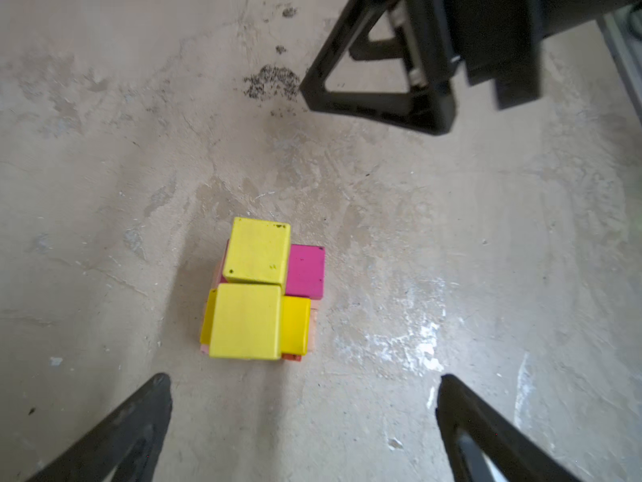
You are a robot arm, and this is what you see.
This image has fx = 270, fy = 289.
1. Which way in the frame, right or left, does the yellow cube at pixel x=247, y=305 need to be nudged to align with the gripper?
Right.
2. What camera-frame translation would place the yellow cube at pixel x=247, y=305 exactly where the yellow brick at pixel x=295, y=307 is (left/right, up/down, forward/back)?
Right: 2.1 cm; down: 0.8 cm; forward: 3.0 cm.
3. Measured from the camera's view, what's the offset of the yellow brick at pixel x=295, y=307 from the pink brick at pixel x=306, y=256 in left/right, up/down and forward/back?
Left: 0.6 cm; down: 2.6 cm; back: 1.1 cm.
